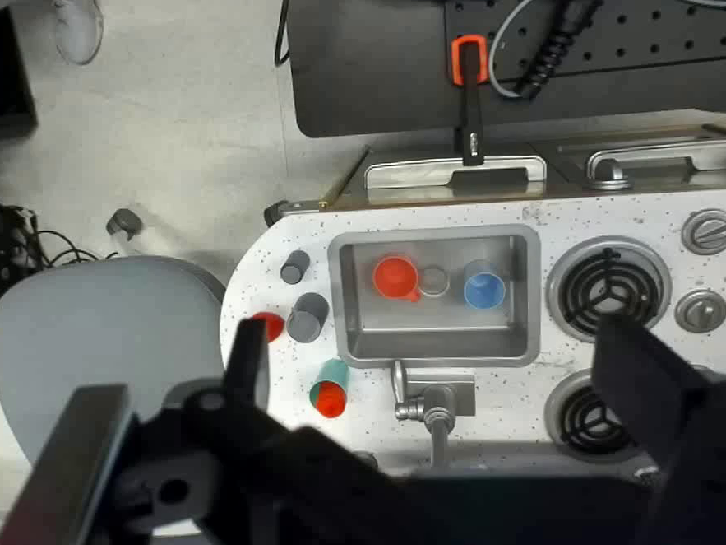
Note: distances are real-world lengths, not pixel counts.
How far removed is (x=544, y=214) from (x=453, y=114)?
0.640 ft

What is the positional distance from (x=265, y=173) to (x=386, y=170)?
1.983ft

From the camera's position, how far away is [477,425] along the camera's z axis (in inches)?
31.94

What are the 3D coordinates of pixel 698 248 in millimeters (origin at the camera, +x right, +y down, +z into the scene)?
(377, -27, 701)

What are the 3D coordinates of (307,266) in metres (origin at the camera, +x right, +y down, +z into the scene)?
(-0.071, -0.008, 0.769)

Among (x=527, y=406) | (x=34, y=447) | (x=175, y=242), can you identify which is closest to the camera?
(x=527, y=406)

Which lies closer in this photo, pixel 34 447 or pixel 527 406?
pixel 527 406

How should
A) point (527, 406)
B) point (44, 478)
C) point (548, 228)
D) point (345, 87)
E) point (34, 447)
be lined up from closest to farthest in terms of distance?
point (44, 478) → point (345, 87) → point (548, 228) → point (527, 406) → point (34, 447)

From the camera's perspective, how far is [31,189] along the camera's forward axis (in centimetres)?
149.1

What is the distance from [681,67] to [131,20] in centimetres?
119.8

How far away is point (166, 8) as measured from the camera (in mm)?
1322

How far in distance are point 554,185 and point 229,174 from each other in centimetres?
86.8

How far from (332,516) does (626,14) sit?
56.5 cm

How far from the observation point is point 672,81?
1.800 ft

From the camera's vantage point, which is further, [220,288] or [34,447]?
[34,447]

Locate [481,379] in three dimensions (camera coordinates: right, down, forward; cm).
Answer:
(15.2, 13.9, 78.9)

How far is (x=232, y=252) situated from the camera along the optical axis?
148.5 centimetres

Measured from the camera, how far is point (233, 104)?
1367 millimetres

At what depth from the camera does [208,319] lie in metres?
0.954

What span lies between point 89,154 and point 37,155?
13.7cm

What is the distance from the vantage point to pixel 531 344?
0.760m

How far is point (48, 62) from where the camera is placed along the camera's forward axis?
138.9 cm

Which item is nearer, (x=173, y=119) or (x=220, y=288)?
(x=220, y=288)
